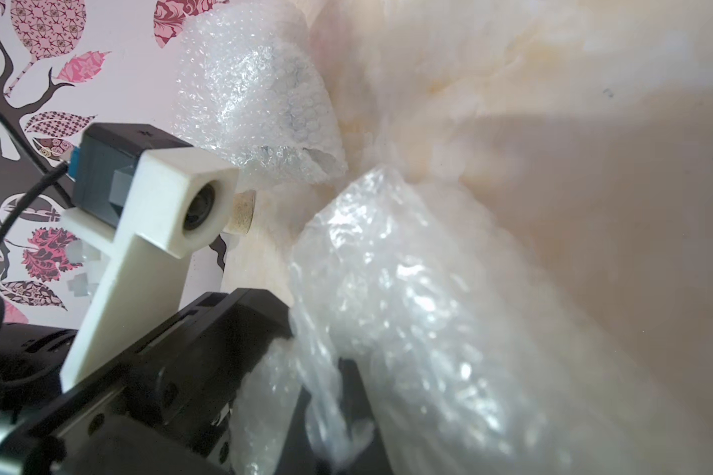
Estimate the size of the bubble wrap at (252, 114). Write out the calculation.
Physical size ~ 15.6 cm
Edges: (229, 4), (268, 186)
Size in the image = sqrt((268 - 229)**2 + (186 - 4)**2) = 186 px
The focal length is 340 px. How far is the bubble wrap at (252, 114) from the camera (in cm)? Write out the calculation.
Depth = focal length * physical size / size in the image = 340 * 15.6 / 186 = 28.5 cm
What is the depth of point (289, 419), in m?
0.129
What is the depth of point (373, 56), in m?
0.255
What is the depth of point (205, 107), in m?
0.302
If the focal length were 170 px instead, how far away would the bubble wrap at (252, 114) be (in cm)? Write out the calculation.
Depth = focal length * physical size / size in the image = 170 * 15.6 / 186 = 14.3 cm
